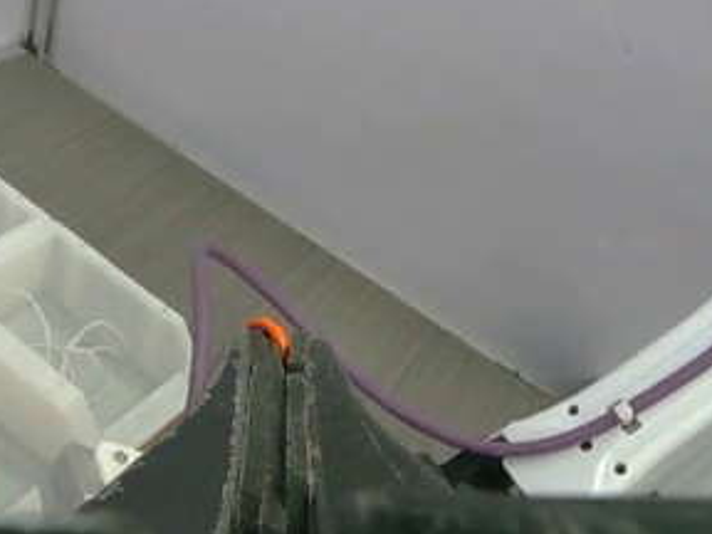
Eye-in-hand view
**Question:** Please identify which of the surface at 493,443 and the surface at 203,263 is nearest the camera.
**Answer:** The surface at 493,443

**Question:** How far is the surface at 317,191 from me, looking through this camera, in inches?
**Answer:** Around 40.2 inches

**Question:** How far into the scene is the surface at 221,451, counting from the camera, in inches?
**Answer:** Around 3.7 inches

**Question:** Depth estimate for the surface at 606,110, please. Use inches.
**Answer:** Around 32.7 inches

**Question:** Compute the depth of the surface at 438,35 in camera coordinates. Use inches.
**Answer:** Around 34.3 inches

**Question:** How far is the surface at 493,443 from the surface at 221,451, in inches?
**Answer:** Around 15.3 inches

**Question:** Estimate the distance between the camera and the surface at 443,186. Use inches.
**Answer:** Around 37.1 inches

